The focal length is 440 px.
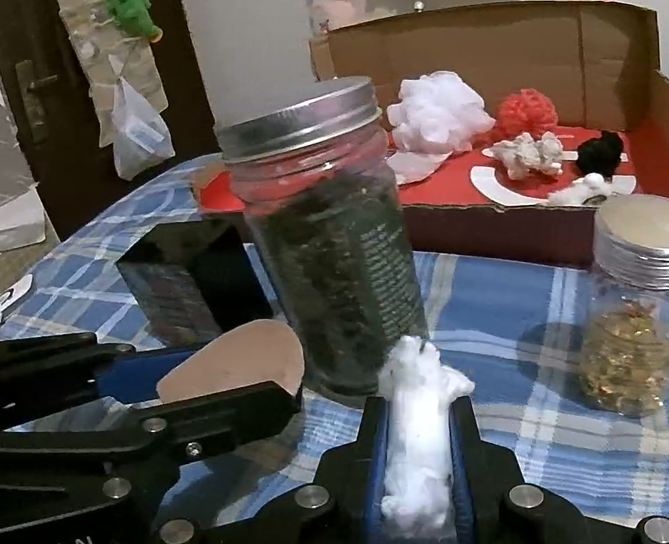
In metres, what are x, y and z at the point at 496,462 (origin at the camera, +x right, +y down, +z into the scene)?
(0.034, 0.041, 0.084)

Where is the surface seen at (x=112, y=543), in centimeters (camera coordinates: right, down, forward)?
(-5.0, 5.5, 7.2)

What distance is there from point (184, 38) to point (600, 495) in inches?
73.86

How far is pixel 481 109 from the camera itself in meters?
0.375

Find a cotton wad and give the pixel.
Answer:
(418, 436)

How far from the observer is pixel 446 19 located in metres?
0.400

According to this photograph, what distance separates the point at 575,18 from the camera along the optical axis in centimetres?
33.3

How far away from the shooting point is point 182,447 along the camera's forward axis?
11.1 cm

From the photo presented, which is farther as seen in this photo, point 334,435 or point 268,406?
point 334,435

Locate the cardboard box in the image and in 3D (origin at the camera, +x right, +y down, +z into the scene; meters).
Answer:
(668, 129), at (0.254, -0.119, 0.259)

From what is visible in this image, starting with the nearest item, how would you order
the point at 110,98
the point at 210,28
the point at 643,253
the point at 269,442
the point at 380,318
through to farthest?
the point at 643,253
the point at 380,318
the point at 269,442
the point at 110,98
the point at 210,28

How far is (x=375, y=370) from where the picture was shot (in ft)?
0.574

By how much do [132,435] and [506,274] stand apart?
196 millimetres

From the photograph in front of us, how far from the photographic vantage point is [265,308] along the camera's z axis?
0.836 feet

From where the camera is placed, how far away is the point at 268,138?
0.416 ft

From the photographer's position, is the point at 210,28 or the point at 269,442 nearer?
the point at 269,442

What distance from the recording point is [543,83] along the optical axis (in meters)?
0.388

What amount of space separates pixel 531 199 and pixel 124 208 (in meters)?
0.524

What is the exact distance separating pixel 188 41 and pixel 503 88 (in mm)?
1559
